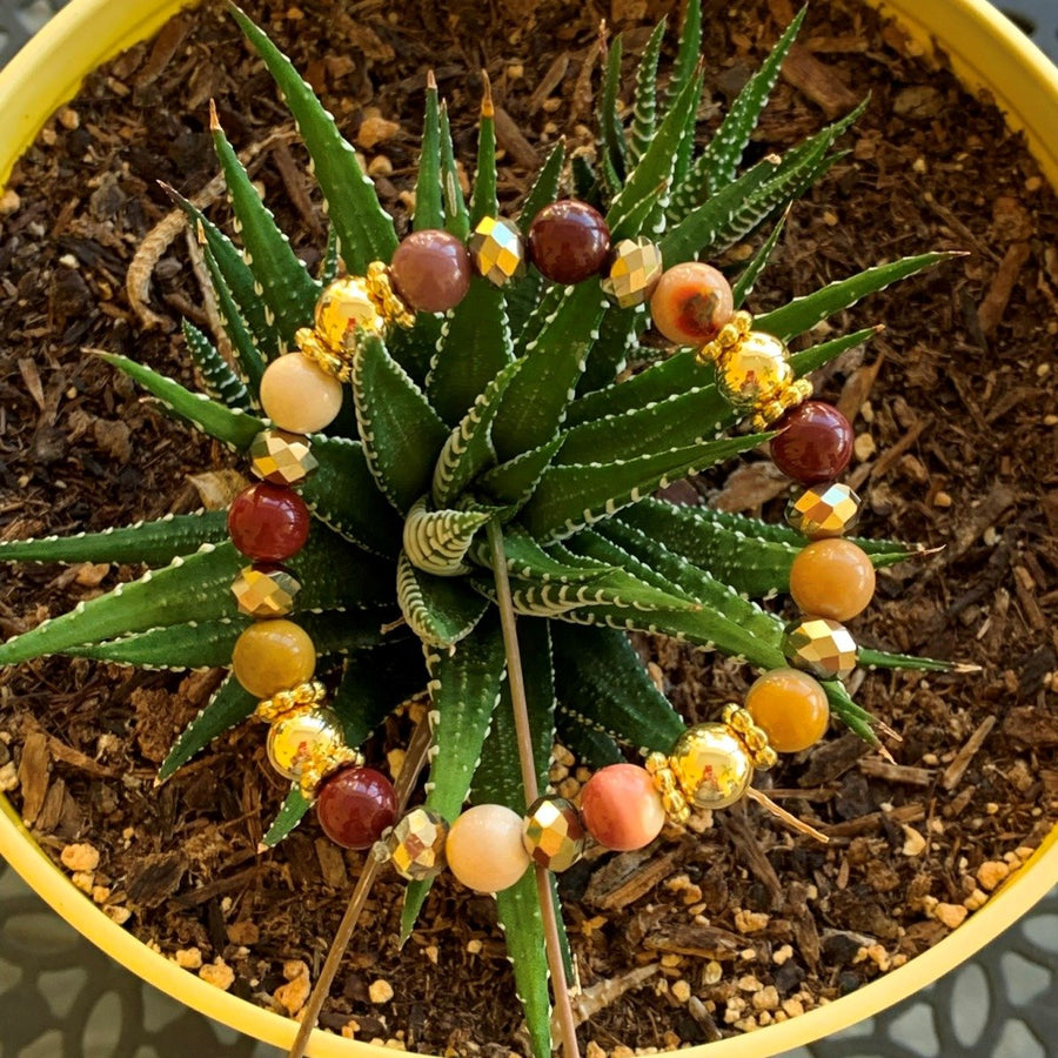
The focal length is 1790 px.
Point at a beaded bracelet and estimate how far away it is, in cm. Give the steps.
Location: (614, 788)
Endpoints: (463, 882), (618, 242)
Span in the image = sqrt((618 - 463)^2 + (882 - 242)^2) = 659 px
True span: about 6.3 cm
Distance from the camera = focal length * true span / span in the image = 1790 * 6.3 / 659 = 17.1 cm
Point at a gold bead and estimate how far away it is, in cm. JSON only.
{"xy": [711, 765], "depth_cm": 16.6}
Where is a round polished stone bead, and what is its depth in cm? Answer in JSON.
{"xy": [789, 709], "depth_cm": 16.9}
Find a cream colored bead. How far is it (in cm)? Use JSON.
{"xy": [487, 848], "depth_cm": 16.4}
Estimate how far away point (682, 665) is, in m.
0.22
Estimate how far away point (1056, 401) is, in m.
0.23
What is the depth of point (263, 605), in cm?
17.0
